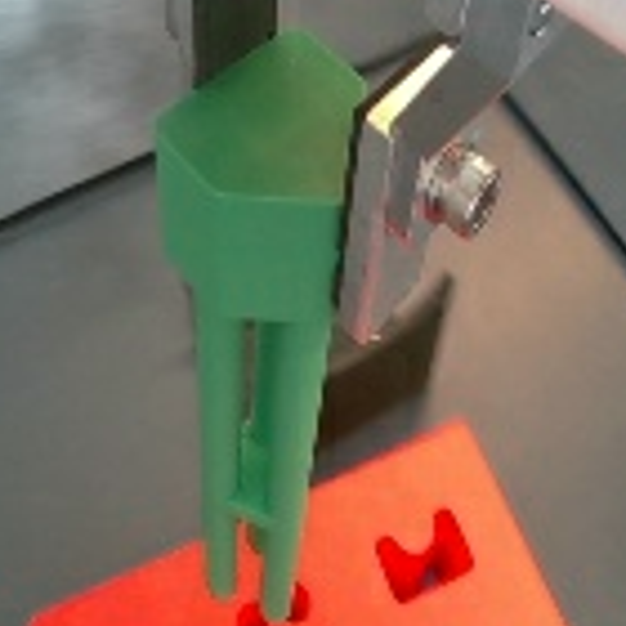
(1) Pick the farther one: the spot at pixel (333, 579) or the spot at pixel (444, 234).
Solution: the spot at pixel (444, 234)
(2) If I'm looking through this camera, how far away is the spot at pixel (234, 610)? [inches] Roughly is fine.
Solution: 12 in
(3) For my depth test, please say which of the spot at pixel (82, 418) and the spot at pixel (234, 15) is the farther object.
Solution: the spot at pixel (82, 418)
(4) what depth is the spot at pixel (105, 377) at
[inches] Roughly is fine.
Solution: 17 in
